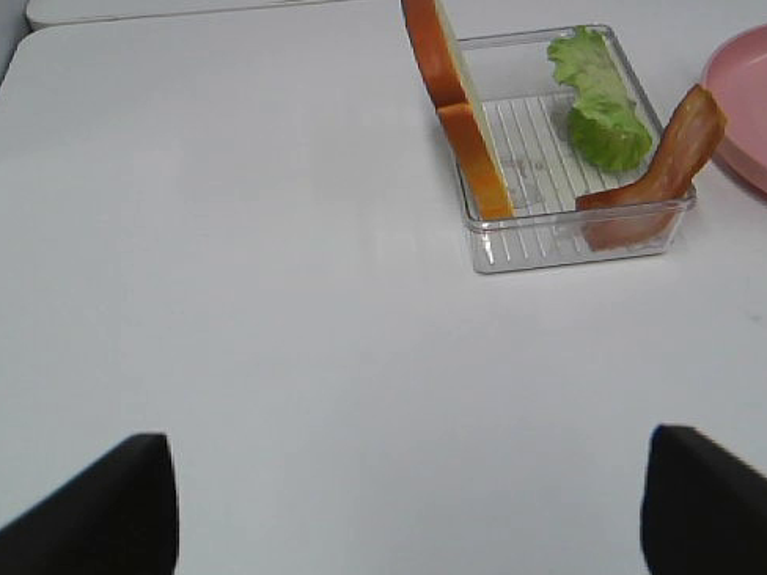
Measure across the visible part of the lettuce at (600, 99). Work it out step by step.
True size ≈ 4.2 cm
Opposite edges: (569, 115), (624, 88)
Apparent size = √((624 − 569)² + (115 − 88)²) = 61 px
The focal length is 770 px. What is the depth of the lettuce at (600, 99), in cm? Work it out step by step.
Depth = focal length × true size ÷ apparent size = 770 × 4.2 ÷ 61 = 53.0 cm
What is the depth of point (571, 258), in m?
0.476
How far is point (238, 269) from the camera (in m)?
0.487
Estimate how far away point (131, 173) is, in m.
0.552
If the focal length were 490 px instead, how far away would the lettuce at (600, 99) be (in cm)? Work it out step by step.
Depth = focal length × true size ÷ apparent size = 490 × 4.2 ÷ 61 = 33.7 cm
